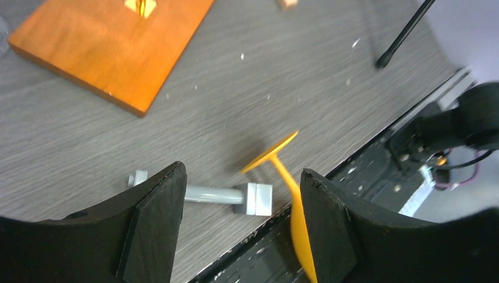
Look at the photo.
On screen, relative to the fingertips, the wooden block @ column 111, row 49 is higher.
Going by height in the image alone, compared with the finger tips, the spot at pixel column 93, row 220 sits lower.
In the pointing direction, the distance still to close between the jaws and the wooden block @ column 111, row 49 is 141 millimetres.
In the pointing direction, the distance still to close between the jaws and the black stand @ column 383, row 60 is 311 millimetres.
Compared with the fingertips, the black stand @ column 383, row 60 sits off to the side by 240 millimetres right.
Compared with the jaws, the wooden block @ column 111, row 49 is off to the left.
